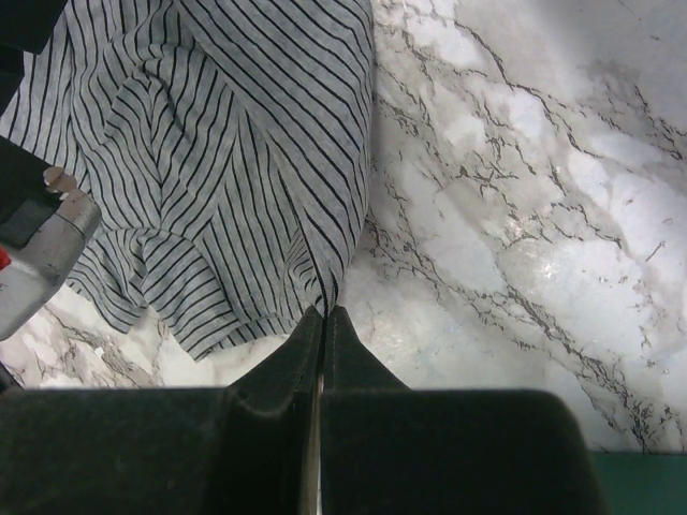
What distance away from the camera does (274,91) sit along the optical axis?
190 millimetres

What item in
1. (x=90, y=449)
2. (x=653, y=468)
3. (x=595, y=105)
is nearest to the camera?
(x=90, y=449)

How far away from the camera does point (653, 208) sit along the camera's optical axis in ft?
0.600

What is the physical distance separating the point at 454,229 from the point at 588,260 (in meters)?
0.063

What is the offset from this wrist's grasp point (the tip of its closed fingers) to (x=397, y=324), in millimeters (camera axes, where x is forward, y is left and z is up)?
(71, -33, -14)

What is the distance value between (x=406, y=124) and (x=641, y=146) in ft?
0.329

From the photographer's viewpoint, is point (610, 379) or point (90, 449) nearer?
point (90, 449)

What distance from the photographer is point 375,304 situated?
219 mm

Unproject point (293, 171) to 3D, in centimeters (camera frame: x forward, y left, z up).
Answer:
(18.7, 2.3, 3.9)

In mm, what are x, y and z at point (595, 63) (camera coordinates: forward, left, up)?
(172, -103, 81)

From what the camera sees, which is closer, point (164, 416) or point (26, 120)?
point (164, 416)

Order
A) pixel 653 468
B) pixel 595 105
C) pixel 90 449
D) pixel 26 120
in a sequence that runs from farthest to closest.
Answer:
pixel 26 120 → pixel 653 468 → pixel 595 105 → pixel 90 449

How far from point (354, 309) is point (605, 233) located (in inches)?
4.87

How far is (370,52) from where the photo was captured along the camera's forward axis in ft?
0.606

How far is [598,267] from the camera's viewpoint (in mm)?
194

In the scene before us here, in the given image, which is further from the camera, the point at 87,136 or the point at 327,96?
the point at 87,136

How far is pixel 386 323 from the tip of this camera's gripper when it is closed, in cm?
7.8

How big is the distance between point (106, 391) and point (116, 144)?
221 mm

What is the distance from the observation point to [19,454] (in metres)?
0.031

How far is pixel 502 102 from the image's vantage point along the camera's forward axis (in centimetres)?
18.3

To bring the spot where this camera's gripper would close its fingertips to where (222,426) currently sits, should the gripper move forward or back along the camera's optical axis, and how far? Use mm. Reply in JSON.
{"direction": "back", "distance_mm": 112}

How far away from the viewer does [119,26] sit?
0.203 metres

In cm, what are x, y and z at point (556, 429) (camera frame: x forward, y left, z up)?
(3.2, -1.6, -1.3)

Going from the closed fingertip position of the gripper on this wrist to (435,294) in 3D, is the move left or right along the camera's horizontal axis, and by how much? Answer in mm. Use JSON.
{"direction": "right", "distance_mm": 51}

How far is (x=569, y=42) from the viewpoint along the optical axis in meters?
0.172

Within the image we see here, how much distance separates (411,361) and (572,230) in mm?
101

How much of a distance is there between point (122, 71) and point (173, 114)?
0.105 feet
